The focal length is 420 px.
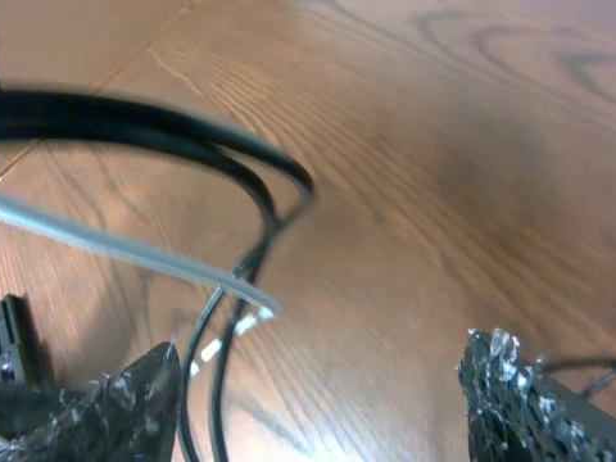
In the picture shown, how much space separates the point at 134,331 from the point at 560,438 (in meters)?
0.47

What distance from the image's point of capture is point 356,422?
1.060 ft

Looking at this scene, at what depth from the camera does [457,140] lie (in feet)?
1.37

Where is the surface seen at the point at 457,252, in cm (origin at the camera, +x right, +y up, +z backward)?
(12.9, -1.8, -35.8)

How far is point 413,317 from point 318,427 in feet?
0.39

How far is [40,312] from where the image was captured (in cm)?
54.5

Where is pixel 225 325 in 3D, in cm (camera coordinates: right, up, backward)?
(-8.3, -9.4, -41.7)

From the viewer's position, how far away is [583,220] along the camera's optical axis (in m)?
0.33

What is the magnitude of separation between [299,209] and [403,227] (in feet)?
0.39

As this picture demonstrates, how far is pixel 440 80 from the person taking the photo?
46.6 centimetres

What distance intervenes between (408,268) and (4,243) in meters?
0.65

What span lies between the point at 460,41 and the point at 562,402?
0.51 metres

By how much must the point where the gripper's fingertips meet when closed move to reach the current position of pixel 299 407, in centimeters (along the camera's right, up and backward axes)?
(-0.7, -11.3, -25.2)

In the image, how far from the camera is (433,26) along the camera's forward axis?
516 millimetres

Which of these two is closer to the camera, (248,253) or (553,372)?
(553,372)

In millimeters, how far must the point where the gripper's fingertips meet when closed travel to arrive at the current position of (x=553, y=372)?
265

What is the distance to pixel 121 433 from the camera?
65 mm

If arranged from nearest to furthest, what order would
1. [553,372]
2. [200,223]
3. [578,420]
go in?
[578,420] → [553,372] → [200,223]

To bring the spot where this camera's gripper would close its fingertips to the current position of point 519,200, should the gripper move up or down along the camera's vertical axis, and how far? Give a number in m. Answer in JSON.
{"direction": "up", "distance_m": 0.061}

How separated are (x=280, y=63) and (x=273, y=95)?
68 mm

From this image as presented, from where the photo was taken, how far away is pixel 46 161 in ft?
2.47

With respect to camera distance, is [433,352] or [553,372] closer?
[553,372]

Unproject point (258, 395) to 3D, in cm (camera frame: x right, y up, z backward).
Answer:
(-4.3, -14.5, -36.6)

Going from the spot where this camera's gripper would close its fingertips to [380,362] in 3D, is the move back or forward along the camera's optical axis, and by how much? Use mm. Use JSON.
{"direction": "forward", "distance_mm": 244}

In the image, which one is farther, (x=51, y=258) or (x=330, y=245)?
(x=51, y=258)

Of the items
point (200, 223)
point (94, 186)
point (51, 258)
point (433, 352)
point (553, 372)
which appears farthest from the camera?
point (94, 186)

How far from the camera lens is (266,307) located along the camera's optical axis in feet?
1.34
